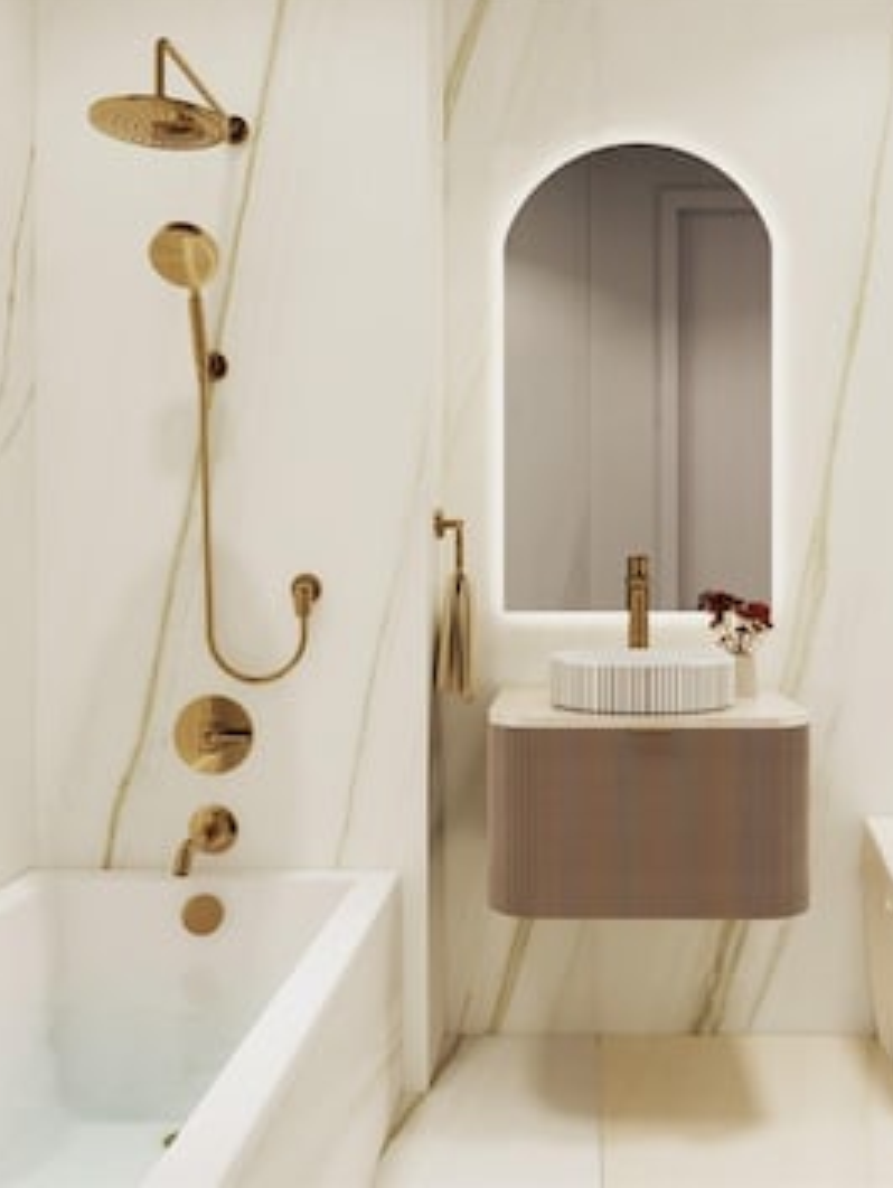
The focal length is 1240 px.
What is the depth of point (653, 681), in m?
1.926
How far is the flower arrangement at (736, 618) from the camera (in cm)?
231.1
